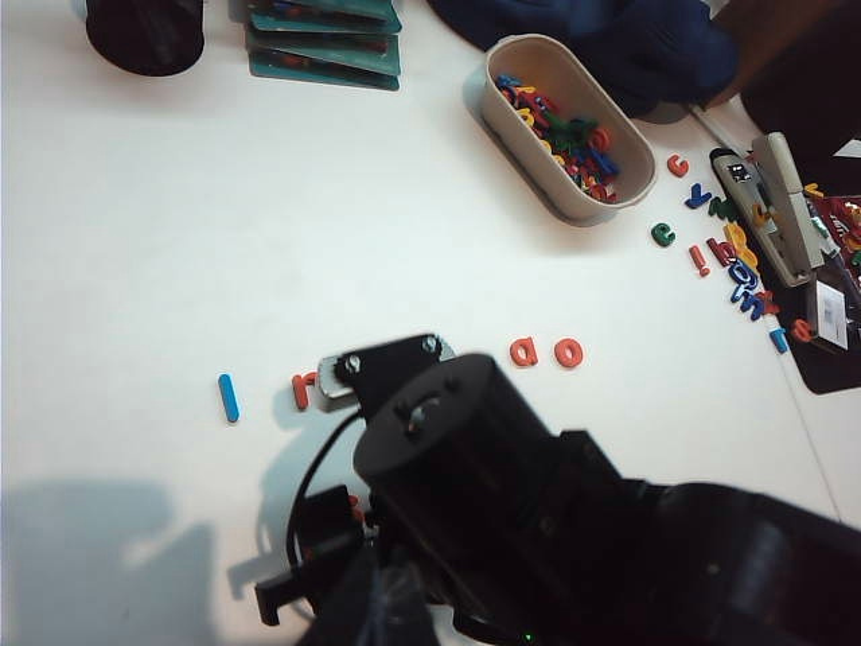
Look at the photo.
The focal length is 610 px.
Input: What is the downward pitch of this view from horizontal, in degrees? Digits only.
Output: 59
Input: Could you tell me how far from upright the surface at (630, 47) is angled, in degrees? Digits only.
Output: 7
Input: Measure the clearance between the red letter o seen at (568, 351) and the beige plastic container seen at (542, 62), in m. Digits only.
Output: 0.11
